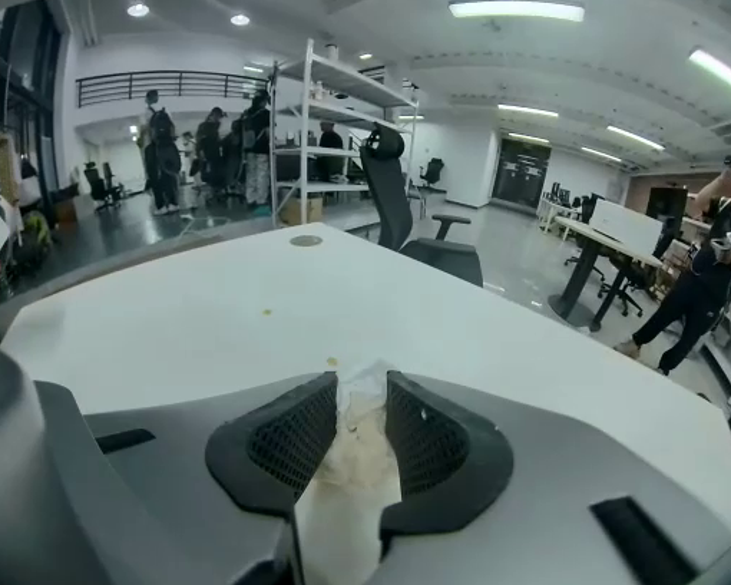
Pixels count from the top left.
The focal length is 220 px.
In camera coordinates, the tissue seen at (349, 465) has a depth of 105 mm.
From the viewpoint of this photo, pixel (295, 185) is 1854 mm away.
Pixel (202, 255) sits 295 mm from the camera.
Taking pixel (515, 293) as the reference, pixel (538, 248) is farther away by 1236 mm.
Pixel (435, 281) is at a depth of 283 mm.
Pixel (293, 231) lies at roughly 411 mm from the camera.
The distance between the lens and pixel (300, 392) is 89 mm.
